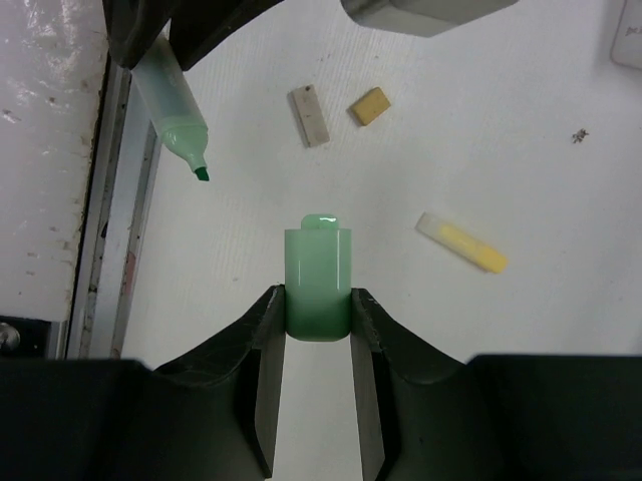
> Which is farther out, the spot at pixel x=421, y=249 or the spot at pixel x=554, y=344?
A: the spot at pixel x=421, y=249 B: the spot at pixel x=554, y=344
B
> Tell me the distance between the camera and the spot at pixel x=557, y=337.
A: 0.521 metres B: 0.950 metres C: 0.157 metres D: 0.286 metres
A
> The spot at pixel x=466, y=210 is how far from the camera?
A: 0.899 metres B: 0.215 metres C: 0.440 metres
C
